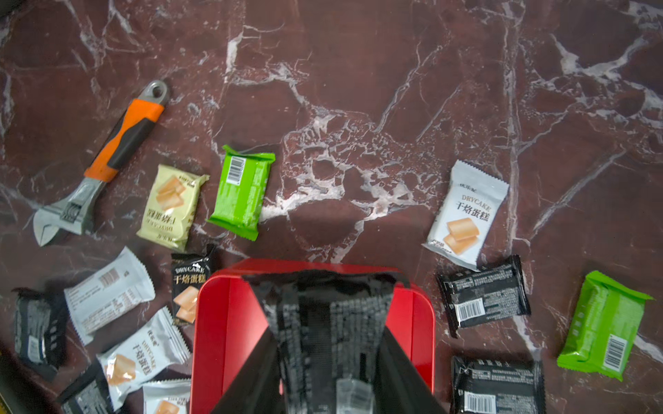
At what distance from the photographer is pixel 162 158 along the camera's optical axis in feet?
0.825

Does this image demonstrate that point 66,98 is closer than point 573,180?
No

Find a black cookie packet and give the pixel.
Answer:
(322, 305)

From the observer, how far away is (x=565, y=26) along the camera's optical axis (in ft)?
0.764

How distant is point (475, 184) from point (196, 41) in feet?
1.058

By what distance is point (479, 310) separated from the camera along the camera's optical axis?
21.4cm

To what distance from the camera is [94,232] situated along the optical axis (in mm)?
252

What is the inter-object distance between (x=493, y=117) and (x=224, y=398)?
0.291m

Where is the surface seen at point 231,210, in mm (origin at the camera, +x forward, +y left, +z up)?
(229, 92, -7)

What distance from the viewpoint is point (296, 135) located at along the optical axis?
244 millimetres

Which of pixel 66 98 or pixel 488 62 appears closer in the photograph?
pixel 488 62

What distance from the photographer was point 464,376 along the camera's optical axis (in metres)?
0.215

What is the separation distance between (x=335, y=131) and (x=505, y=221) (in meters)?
0.188

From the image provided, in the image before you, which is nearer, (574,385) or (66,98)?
(574,385)

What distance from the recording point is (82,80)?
10.25 inches

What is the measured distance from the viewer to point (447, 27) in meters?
0.240

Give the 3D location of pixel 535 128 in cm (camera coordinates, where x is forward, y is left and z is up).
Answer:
(23.1, -20.8, 7.0)

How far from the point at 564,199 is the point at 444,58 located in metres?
0.176
